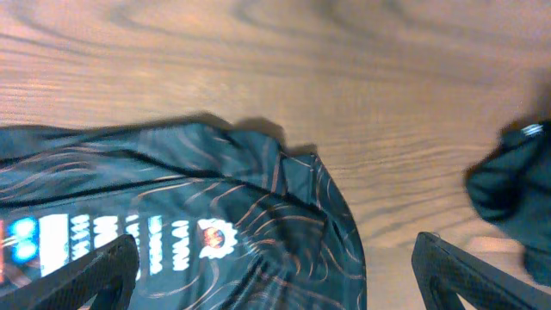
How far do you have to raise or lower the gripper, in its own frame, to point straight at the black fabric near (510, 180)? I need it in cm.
Down 8.0cm.
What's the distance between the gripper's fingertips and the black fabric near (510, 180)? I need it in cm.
Around 32.9cm.
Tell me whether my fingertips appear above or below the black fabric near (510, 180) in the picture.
Below.
